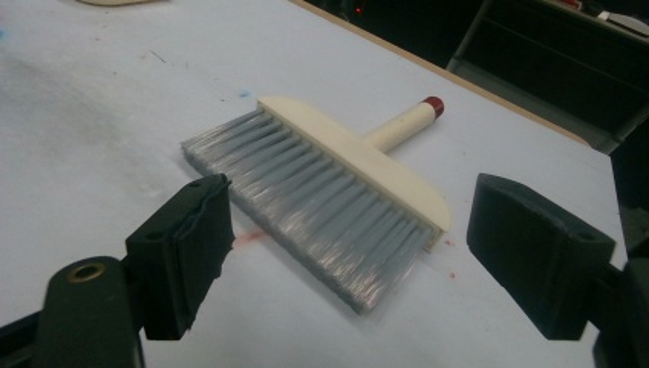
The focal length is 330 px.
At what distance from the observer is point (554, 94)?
56.52 inches

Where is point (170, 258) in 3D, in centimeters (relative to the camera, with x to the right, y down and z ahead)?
(-3.1, 1.5, 6.6)

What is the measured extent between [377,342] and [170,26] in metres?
0.35

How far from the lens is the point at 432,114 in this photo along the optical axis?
31.1 centimetres

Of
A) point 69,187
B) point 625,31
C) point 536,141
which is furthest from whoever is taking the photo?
point 625,31

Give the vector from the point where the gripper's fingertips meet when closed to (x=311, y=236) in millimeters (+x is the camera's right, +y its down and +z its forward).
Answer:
(-15, 22, 65)

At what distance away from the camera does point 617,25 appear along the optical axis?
104.3 centimetres

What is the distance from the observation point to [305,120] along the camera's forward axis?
239 mm

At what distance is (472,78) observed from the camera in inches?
62.94

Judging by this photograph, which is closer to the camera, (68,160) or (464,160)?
(68,160)

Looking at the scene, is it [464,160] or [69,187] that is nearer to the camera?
[69,187]

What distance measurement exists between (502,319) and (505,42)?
160.4cm

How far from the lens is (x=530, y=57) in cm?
142.7

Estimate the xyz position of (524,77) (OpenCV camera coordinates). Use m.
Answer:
(0.894, -0.474, 1.475)

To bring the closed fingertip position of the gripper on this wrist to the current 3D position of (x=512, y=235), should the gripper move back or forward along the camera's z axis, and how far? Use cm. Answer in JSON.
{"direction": "back", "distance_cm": 3.0}

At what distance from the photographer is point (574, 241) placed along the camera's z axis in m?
0.07

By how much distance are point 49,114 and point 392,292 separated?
23.6 centimetres

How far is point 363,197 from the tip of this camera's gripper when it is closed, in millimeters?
95

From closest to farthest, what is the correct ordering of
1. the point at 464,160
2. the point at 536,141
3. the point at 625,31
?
1. the point at 464,160
2. the point at 536,141
3. the point at 625,31

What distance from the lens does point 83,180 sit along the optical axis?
0.18 m

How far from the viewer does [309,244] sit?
0.570ft

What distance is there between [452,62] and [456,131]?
143.9 cm

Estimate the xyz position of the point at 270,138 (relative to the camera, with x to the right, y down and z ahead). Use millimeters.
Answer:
(-36, -30, 223)

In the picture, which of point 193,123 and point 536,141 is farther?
point 536,141

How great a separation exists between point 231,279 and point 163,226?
10.0cm

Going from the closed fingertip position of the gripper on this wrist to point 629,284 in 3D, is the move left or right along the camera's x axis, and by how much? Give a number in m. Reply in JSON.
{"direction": "right", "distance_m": 0.046}
